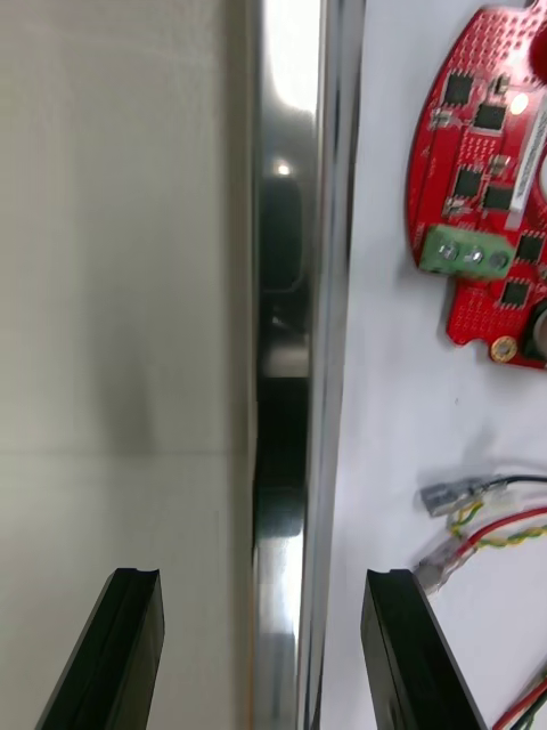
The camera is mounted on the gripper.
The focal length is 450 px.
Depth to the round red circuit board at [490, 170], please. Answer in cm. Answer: 10.2 cm
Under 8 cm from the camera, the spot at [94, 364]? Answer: no
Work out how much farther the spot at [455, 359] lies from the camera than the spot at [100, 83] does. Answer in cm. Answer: 2.5 cm
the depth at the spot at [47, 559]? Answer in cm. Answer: 13.7 cm
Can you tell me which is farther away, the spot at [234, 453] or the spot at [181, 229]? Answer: the spot at [234, 453]
